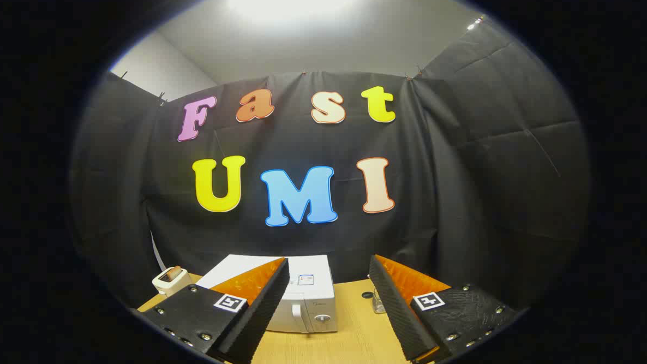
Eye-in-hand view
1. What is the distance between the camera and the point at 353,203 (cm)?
82.5 centimeters
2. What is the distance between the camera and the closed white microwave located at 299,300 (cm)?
33.7 centimeters
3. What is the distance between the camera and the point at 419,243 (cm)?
77.1 centimeters
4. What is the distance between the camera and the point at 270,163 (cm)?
81.6 centimeters
